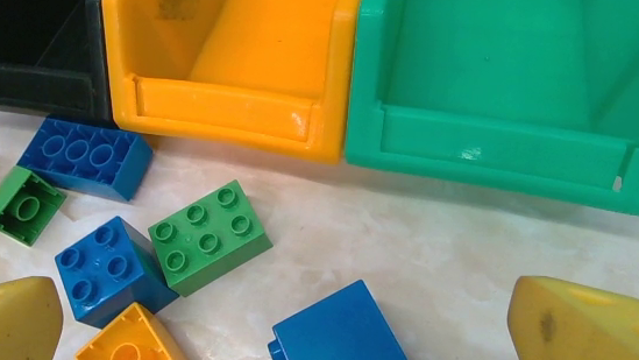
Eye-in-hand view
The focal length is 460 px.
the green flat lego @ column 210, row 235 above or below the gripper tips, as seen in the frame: above
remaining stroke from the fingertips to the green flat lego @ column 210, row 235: 0.095 metres
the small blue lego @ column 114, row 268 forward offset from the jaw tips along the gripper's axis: 0.074 metres
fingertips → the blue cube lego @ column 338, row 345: 0.082 metres
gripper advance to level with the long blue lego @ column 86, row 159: 0.143 metres
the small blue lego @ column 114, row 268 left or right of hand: left
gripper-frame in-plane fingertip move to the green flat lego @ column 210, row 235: 0.033 metres to the left / 0.060 metres down
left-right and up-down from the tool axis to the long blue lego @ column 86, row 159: 0.104 metres to the left / 0.048 metres down
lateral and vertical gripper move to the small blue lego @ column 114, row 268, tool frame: 0.069 metres to the left / 0.060 metres down
